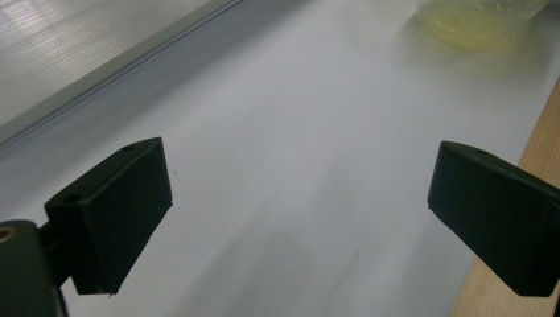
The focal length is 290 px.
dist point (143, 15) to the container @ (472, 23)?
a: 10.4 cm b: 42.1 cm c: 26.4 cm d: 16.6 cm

c: 26.4 cm

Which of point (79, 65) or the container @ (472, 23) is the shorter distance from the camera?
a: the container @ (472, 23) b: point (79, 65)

b: point (79, 65)

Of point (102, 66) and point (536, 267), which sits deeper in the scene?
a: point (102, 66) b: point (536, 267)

a: point (102, 66)

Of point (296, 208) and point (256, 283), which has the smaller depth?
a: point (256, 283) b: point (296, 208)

a: point (256, 283)

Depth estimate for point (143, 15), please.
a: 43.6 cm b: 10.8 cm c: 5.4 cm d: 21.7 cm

d: 21.7 cm

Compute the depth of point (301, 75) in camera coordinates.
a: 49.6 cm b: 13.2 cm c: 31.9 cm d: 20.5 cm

d: 20.5 cm

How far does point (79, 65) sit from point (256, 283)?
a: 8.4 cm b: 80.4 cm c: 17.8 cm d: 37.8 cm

c: 17.8 cm

